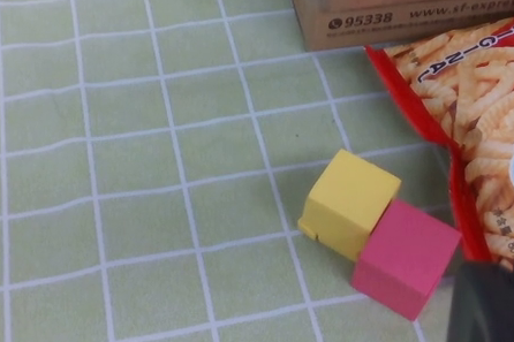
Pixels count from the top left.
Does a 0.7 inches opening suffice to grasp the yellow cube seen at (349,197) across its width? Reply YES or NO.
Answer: NO
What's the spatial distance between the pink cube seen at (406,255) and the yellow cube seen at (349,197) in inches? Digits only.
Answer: 1.5
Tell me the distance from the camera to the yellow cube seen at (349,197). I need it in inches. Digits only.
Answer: 13.3
